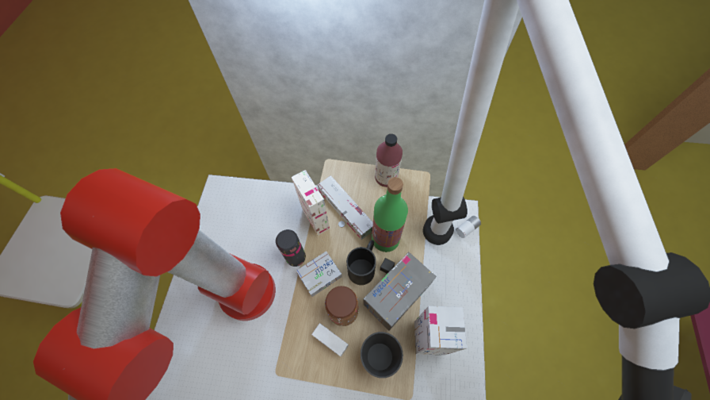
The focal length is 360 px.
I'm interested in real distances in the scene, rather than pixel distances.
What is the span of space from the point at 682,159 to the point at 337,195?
237.1 cm

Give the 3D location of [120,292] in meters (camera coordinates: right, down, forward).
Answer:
(-0.283, 0.111, 0.428)

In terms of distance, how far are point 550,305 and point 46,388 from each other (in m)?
2.448

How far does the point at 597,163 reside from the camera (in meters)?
0.348

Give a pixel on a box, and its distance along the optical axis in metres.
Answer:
[440,331], 0.662 metres

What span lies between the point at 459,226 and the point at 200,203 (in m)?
0.726

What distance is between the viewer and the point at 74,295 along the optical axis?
1388 mm

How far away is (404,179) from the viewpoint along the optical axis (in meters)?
1.041

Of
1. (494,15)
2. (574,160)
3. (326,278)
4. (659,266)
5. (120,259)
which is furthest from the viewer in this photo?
(326,278)

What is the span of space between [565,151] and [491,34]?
2051 mm

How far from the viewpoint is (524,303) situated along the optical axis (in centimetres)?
179.5

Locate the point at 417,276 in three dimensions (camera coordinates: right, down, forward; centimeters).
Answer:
(14.7, 17.9, 83.1)

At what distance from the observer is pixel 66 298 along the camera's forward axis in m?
1.385

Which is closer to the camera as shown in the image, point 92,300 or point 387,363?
point 92,300

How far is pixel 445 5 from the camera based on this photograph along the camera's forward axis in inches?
32.47

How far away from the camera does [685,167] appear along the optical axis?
2.139 metres

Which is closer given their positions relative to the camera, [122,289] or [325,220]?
[122,289]

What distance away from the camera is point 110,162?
2.218m

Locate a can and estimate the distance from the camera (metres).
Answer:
(291,248), 0.812 metres
